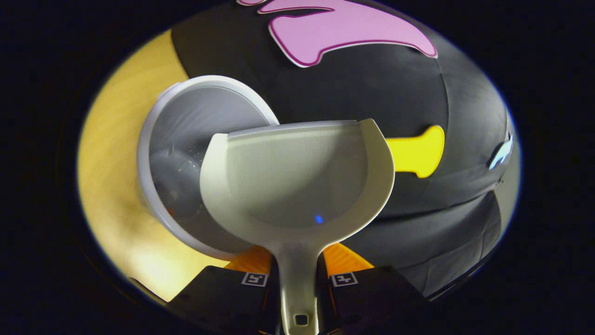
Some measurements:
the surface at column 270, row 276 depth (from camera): 7.2 centimetres.
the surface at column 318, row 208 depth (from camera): 15.3 centimetres.
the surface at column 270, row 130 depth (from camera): 17.4 centimetres.
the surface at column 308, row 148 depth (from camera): 16.9 centimetres.
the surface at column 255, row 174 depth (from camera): 16.9 centimetres.
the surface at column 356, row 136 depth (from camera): 16.7 centimetres.
